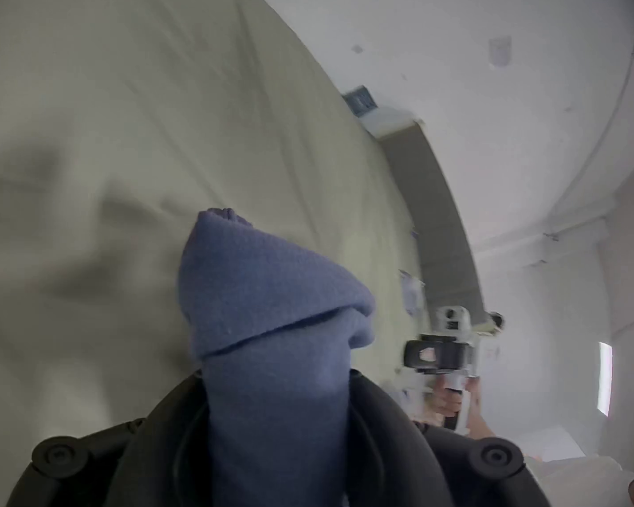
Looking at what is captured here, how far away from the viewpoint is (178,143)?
16.1cm

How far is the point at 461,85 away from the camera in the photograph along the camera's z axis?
3.442 feet

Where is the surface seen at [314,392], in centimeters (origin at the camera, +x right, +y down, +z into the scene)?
(0.0, 4.2, 6.9)

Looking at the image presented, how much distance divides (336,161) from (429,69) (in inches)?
40.45

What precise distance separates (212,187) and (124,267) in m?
0.098

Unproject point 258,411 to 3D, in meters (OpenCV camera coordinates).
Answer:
(-0.016, 0.047, 0.064)

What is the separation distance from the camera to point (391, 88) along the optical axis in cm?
107.9

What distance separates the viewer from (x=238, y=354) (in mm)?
68

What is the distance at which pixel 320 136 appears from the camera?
447mm

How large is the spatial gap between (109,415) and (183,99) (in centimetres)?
23.9

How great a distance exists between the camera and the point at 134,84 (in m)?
0.129

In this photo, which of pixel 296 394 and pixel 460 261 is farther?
pixel 460 261

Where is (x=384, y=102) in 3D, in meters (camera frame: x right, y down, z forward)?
(0.380, -0.789, 1.160)

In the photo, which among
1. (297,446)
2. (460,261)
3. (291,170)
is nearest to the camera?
(297,446)

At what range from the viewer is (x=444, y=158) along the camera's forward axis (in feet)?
5.376

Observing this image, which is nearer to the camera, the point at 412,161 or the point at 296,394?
the point at 296,394

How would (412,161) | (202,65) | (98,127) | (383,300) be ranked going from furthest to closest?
(412,161)
(383,300)
(202,65)
(98,127)

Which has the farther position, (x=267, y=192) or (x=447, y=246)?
(x=447, y=246)

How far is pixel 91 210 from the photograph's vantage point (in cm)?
9.8

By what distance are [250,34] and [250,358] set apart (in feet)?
1.687

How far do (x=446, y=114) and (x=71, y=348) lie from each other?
171.7 centimetres

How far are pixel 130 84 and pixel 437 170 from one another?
1.468 m

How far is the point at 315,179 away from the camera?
0.362 metres
